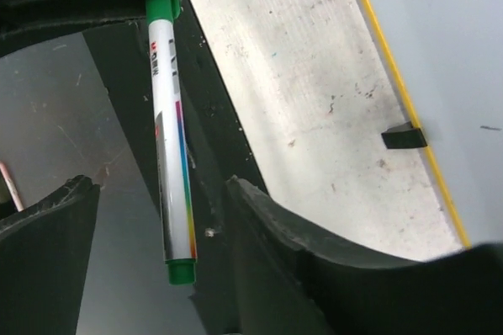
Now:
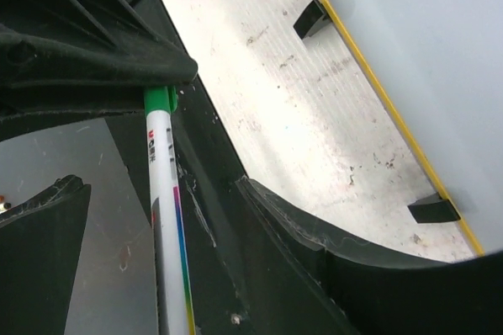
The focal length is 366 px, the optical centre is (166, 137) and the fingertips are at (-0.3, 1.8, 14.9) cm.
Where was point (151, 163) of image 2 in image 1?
[154, 76]
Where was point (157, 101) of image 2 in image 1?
[159, 8]
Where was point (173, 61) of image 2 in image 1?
out of view
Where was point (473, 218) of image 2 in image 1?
[438, 145]
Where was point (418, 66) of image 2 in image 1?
out of view
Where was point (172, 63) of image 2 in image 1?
out of view
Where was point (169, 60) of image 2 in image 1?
out of view
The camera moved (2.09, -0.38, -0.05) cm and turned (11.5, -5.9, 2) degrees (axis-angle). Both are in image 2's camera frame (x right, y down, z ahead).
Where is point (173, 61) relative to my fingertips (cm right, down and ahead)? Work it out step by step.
Same point in image 1: out of view, so can't triangulate
Depth by eye ≈ 15.6 cm
Right of the camera = (x - centre x) * depth / focal length = (173 - 166) * 15.6 / 366 = 0.3 cm
Down from the camera = (y - centre y) * depth / focal length = (61 - 137) * 15.6 / 366 = -3.2 cm
Offset = (right, down, depth) - fingertips = (0.3, -3.2, 15.6) - (-0.3, 1.8, 14.9) = (0.6, -5.0, 0.7) cm
Between the fingers? no
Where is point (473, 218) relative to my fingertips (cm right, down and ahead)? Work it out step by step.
Same point in image 1: (438, 145)
Lens distortion: small
With the camera's turn undone = (438, 145) rotated by (-11.5, 5.9, -2) degrees = (511, 213)
Parallax in x = 511 - 473 = 38 px
Pixels from centre = 511 - 166 = 345 px
Depth = (focal length * move right - pixels from centre * move ahead) / parallax = (366 * 2.09 - 345 * (-0.05)) / 38 = (764.94 - (-17.25)) / 38 = 782.19 / 38 = 20.6 cm
Right of the camera ≈ 17.5 cm
Down from the camera ≈ 4.6 cm
Offset = (right, down, depth) - fingertips = (17.5, 4.6, 20.6) - (-0.3, 1.8, 14.9) = (17.8, 2.8, 5.7) cm
Between the fingers? no
